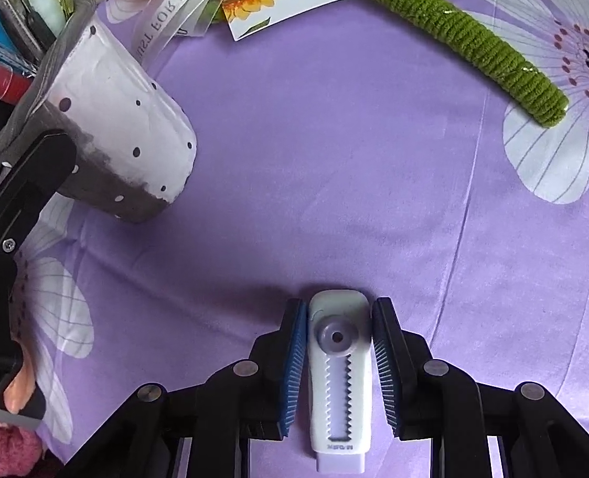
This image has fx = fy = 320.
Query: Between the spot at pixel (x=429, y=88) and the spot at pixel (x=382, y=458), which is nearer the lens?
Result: the spot at pixel (x=382, y=458)
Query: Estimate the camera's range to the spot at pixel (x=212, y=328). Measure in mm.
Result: 142 mm
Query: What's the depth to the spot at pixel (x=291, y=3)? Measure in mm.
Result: 139 mm
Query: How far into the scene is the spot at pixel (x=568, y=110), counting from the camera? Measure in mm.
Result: 123 mm
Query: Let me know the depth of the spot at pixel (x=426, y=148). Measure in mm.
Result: 137 mm
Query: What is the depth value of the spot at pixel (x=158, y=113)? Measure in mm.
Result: 126 mm
